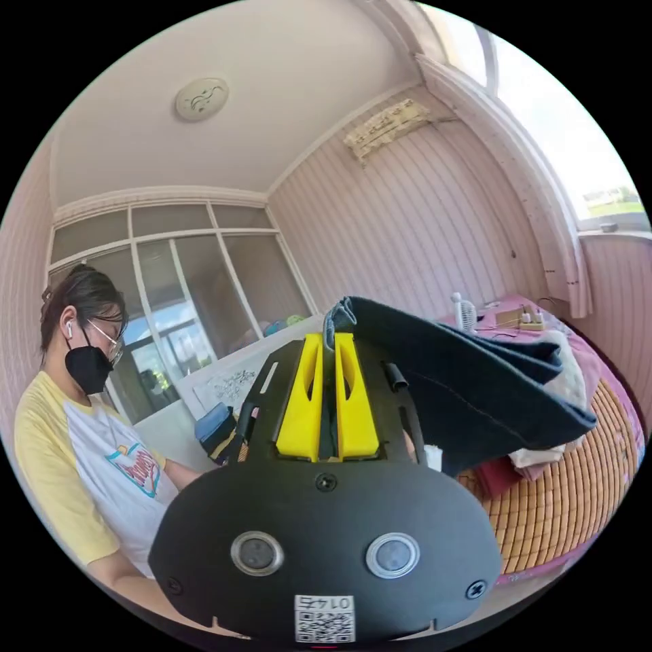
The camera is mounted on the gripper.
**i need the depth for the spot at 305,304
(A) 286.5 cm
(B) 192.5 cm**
(A)

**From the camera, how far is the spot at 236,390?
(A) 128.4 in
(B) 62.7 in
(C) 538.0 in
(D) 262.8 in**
(B)

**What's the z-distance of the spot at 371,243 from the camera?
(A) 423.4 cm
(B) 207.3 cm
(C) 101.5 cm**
(B)

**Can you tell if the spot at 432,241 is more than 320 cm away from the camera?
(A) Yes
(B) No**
(B)

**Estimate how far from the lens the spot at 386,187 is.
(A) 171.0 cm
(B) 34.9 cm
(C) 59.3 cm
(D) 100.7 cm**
(A)

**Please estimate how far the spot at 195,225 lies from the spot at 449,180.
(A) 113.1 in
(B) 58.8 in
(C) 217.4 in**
(A)

